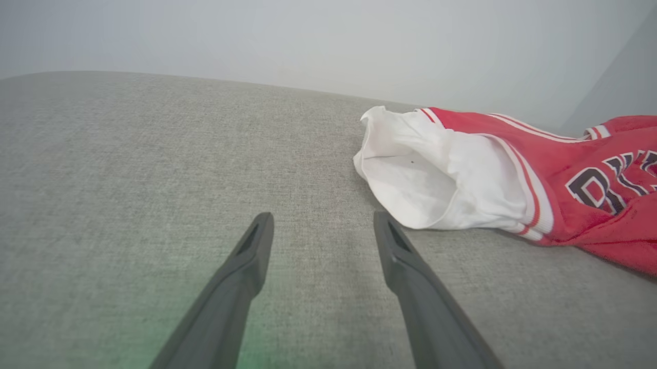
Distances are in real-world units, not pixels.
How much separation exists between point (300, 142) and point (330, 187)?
0.055 meters

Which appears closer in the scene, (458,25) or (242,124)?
(242,124)

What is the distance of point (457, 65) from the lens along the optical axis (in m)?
0.427

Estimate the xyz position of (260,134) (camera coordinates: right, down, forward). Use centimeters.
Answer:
(-5.3, -3.5, 20.2)

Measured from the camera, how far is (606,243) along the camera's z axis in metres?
0.149

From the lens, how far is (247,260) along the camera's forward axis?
0.252 feet

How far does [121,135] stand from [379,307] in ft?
0.685

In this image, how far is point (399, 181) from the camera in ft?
0.503

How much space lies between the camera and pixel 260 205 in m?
0.145

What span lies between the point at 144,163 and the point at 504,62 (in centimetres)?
54.8

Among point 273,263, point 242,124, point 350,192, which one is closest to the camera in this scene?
point 273,263

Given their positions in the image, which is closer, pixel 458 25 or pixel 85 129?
pixel 85 129

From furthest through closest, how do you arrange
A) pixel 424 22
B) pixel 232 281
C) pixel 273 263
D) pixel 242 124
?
pixel 424 22 > pixel 242 124 > pixel 273 263 > pixel 232 281

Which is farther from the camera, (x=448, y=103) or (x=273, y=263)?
(x=448, y=103)

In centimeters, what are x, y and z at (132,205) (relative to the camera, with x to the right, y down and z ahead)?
(-10.6, 1.5, 13.5)

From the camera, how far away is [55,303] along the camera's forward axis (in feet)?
0.317

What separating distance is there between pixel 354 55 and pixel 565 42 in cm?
38.7

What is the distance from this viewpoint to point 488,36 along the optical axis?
1.322 feet

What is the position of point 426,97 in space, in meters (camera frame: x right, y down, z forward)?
(0.181, -0.147, 0.458)

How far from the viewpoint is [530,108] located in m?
0.507

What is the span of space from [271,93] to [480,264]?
0.790ft

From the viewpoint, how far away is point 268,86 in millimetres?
283
